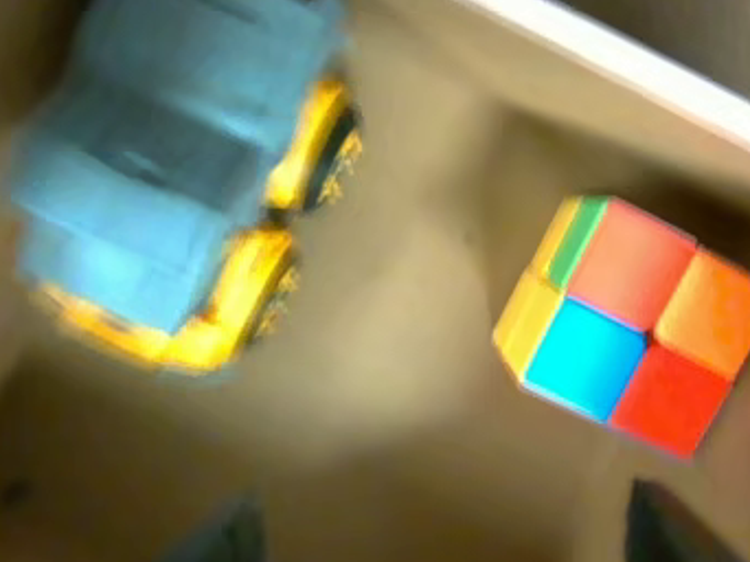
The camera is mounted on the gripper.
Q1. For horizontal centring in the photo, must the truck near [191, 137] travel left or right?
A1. right

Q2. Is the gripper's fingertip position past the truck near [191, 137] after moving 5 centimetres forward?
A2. nope

